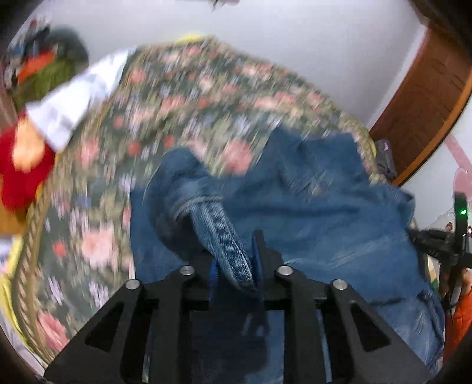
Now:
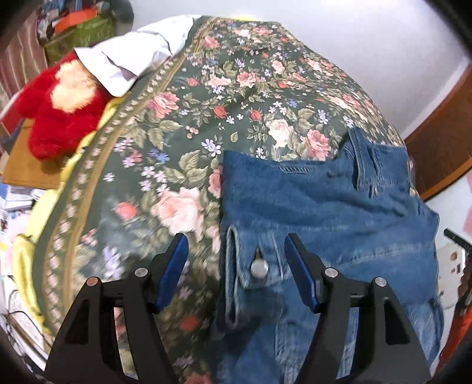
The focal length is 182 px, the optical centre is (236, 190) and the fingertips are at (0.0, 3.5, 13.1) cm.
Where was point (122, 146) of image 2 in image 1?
[56, 199]
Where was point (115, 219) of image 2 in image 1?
[54, 257]
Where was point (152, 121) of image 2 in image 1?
[78, 173]
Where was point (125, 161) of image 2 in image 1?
[59, 212]
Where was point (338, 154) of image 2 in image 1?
[257, 162]
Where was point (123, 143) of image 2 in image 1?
[57, 197]
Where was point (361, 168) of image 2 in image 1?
[289, 171]
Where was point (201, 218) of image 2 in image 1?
[116, 249]
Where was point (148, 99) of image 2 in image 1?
[78, 152]
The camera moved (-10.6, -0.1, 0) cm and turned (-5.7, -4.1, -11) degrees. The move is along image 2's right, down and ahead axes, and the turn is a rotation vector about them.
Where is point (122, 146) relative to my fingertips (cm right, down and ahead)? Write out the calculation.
In image 1: (56, 199)
Lens distortion: too large to triangulate
Depth ≈ 17.4 cm
Right of the camera ≈ -13.2 cm
Down from the camera ≈ -5.0 cm
Offset = (right, down, depth) − fingertips = (-13.2, -5.0, 17.4) − (0.0, 3.5, 13.1) = (-13.2, -8.5, 4.3) cm
Between the fingers? no
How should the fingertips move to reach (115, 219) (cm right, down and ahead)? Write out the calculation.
In image 1: (54, 257)
Lens distortion: too large to triangulate
Depth ≈ 14.0 cm
Right of the camera ≈ -11.3 cm
Down from the camera ≈ 2.7 cm
Offset = (right, down, depth) − fingertips = (-11.3, 2.7, 14.0) − (0.0, 3.5, 13.1) = (-11.3, -0.8, 0.9) cm
Between the fingers? no
